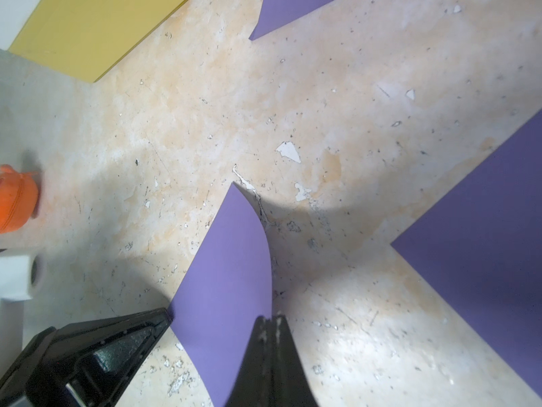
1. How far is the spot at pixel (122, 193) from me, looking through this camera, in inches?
10.1
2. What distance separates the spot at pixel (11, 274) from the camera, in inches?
5.3
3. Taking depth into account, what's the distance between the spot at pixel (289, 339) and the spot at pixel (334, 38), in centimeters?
16.5
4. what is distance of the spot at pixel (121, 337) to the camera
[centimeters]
17.4
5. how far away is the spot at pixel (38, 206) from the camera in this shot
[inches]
14.3
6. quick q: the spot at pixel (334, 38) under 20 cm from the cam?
Yes.
